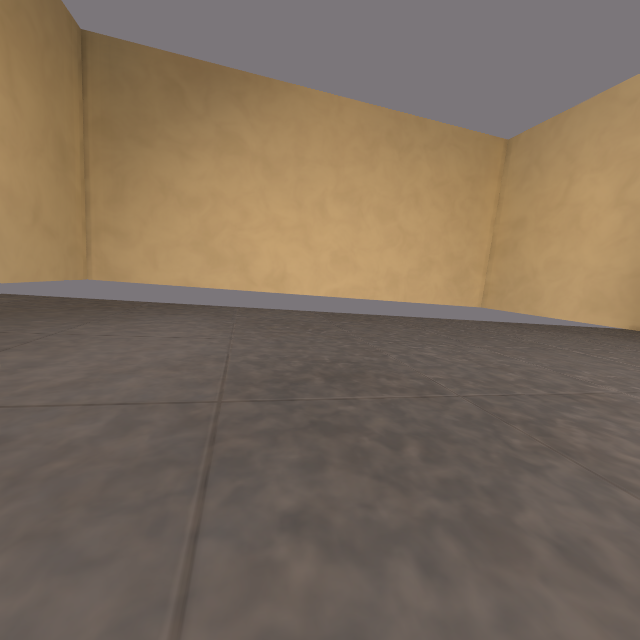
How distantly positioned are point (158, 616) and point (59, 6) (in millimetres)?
4780

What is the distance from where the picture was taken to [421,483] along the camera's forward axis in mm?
377

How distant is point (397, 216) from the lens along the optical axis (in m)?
4.398

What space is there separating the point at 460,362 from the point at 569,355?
0.720 meters

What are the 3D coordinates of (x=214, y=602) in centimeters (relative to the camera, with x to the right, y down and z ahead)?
(-8.0, 21.4, 22.2)

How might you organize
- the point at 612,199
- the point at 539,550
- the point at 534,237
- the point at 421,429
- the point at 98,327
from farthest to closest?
1. the point at 534,237
2. the point at 612,199
3. the point at 98,327
4. the point at 421,429
5. the point at 539,550

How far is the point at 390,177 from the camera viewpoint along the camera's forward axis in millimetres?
4277

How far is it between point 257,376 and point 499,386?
653mm

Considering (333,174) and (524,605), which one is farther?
(333,174)

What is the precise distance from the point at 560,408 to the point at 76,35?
5105mm

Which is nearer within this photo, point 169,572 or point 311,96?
point 169,572

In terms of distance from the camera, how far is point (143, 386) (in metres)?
0.600

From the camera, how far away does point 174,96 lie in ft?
11.376

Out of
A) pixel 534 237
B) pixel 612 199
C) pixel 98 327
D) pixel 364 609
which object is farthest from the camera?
pixel 534 237

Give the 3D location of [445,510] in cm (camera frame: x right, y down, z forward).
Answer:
(14.4, 21.8, 33.4)

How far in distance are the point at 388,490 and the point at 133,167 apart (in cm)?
437.5

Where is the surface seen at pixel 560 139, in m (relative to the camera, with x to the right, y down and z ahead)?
(3.191, -2.395, 3.872)

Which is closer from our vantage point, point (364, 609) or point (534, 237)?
point (364, 609)

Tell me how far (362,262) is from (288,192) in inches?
56.48

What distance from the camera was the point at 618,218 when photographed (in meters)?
3.227

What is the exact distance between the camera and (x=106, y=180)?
11.256 ft

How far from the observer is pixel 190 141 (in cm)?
358.0

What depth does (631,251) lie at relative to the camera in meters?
3.105
